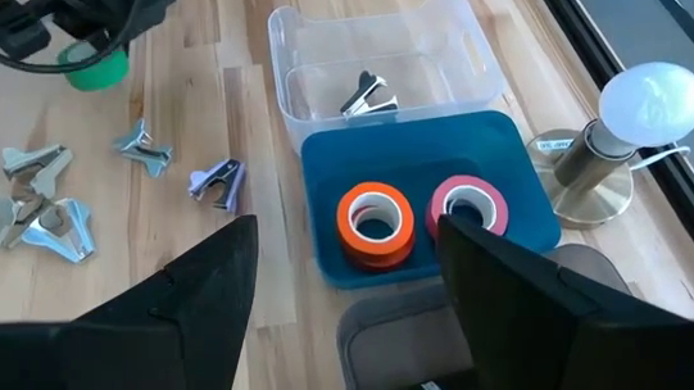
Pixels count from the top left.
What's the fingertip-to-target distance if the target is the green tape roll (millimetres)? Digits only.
431
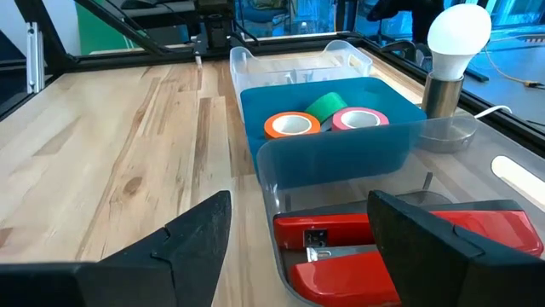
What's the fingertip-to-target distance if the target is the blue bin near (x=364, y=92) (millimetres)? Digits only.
299
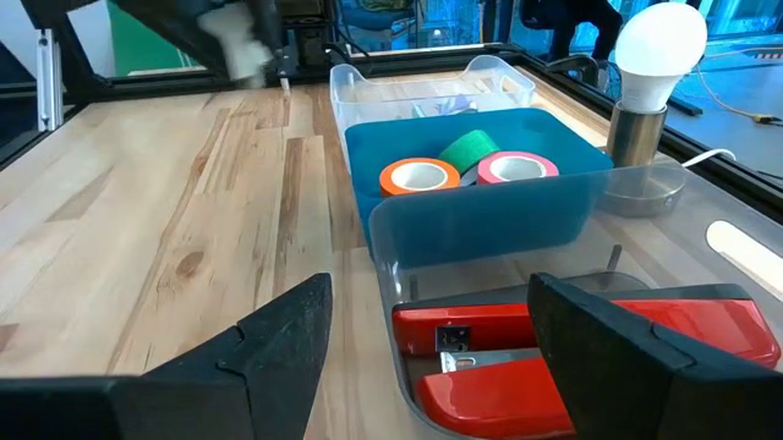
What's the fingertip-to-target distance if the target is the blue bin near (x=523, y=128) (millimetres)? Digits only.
299
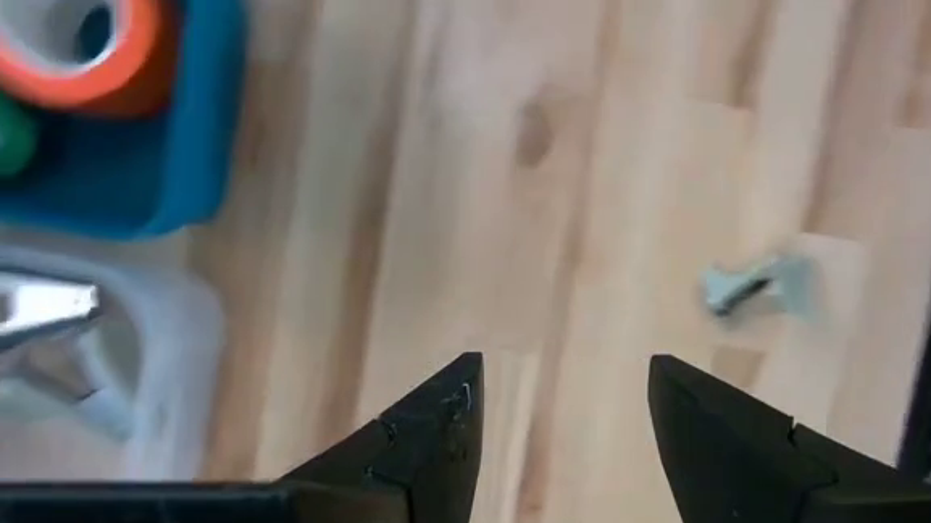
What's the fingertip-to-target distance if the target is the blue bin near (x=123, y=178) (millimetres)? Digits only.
238
